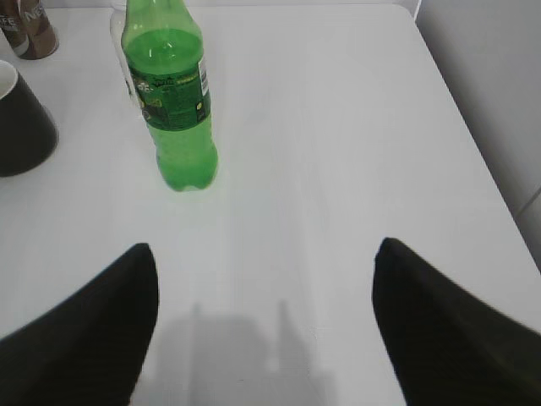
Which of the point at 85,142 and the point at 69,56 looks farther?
the point at 69,56

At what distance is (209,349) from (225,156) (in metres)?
0.203

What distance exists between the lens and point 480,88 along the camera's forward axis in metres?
0.513

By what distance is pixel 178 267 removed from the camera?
0.368 m

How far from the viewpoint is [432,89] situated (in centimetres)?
51.0

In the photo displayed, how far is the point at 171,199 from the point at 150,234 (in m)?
0.044

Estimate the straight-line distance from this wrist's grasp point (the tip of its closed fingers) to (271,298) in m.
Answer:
0.237

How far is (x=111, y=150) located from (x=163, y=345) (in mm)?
227

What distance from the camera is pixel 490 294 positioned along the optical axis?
1.131 feet

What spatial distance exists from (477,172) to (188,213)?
0.968 feet

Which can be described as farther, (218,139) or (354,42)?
(354,42)

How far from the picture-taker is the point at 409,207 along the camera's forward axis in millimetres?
402

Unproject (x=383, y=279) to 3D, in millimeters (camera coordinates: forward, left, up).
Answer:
(112, -30, -25)

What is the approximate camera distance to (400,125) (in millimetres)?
473

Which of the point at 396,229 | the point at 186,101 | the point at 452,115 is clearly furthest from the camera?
the point at 452,115

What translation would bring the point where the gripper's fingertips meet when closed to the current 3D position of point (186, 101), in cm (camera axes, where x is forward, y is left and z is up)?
(18.6, 6.2, 8.9)

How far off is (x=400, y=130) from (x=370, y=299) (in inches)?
8.21

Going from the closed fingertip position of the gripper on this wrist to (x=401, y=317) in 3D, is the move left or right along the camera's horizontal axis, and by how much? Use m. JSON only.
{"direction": "right", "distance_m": 0.032}

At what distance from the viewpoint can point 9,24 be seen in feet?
1.603

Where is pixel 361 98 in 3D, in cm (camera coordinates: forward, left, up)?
(50.5, -10.8, 10.8)

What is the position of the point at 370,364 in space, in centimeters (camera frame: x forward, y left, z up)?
(31.4, -7.4, -13.3)

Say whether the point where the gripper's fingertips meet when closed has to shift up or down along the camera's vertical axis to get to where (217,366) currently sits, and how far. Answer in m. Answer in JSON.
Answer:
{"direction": "down", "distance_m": 0.110}

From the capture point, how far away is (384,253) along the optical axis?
0.110 meters

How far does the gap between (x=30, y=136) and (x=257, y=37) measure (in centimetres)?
33.0

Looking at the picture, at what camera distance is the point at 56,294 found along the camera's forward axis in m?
0.351

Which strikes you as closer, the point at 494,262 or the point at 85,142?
the point at 494,262

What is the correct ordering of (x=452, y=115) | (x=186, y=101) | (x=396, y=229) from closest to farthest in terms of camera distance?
1. (x=186, y=101)
2. (x=396, y=229)
3. (x=452, y=115)
